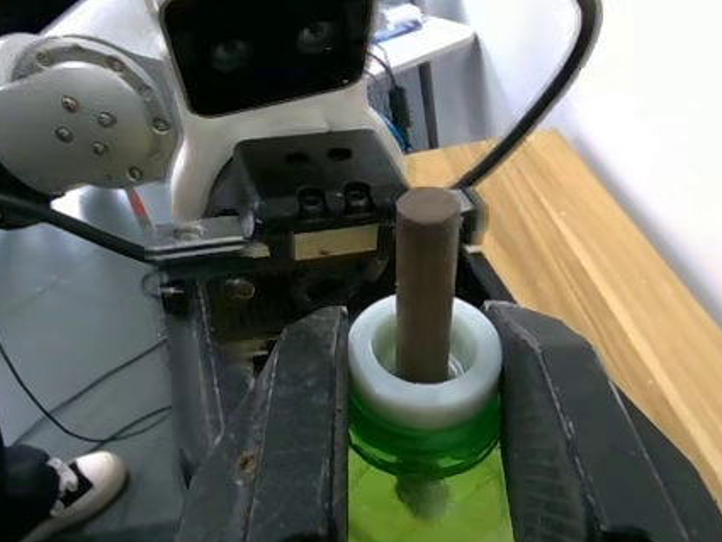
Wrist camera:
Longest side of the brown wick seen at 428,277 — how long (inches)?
1.0 inches.
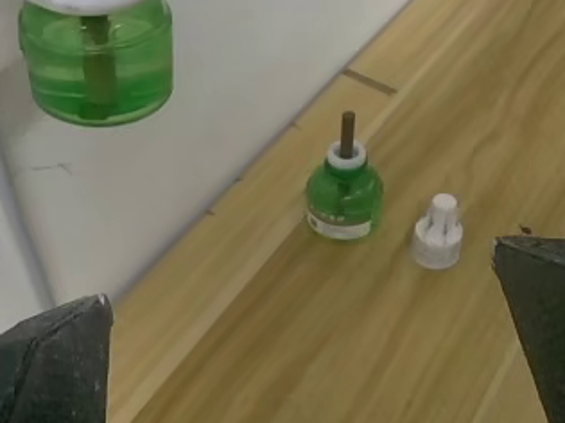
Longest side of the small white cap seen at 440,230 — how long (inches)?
1.7 inches.
